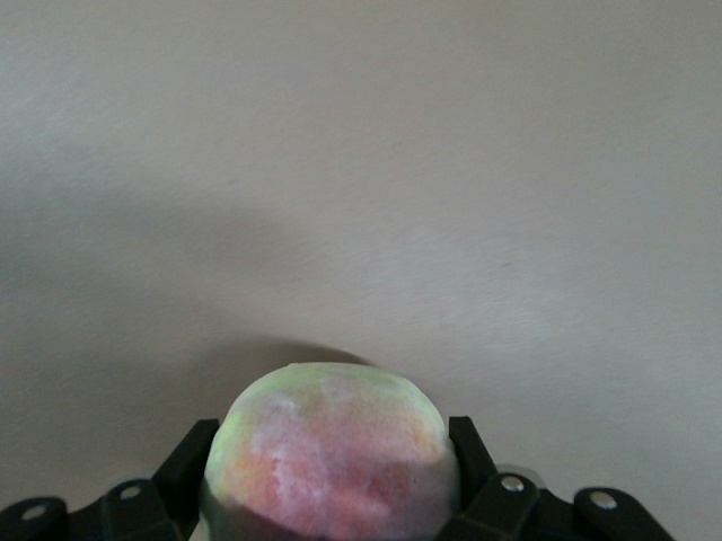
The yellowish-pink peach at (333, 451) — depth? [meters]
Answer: 0.118
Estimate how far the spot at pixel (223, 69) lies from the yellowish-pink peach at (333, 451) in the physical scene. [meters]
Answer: 0.136
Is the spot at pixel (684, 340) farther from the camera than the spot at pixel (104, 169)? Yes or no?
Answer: Yes.
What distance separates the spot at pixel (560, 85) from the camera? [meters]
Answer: 0.179
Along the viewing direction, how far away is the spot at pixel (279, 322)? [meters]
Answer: 0.163
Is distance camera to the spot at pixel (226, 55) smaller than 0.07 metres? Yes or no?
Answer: No.
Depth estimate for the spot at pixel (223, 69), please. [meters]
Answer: 0.158
